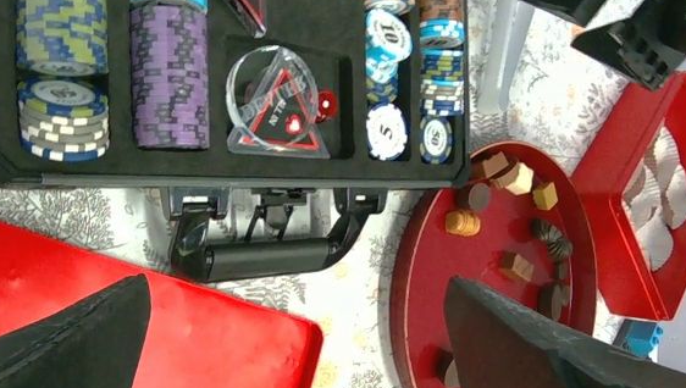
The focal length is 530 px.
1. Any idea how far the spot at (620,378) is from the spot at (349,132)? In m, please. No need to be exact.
~0.29 m.
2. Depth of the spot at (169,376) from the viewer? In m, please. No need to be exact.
~0.32 m.
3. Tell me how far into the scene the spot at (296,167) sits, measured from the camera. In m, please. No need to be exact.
~0.32 m.
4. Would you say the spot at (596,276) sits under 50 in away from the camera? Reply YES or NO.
YES.
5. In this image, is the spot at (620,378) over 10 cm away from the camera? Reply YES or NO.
NO.
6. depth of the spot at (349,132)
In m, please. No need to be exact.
~0.35 m.
